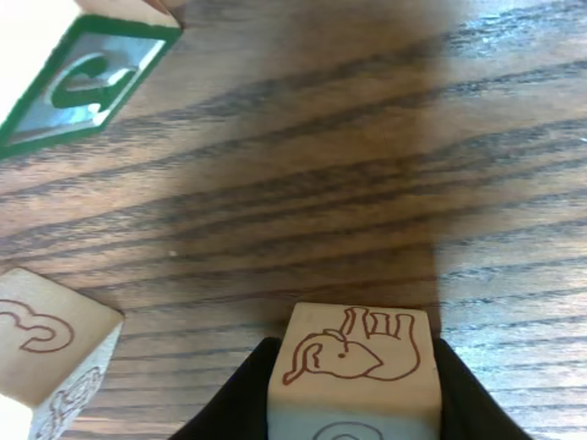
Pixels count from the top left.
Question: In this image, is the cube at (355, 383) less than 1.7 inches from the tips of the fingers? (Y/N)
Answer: Y

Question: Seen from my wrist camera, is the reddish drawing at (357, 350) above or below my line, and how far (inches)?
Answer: up: 0.6 inches

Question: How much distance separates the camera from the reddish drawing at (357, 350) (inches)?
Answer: 3.1 inches

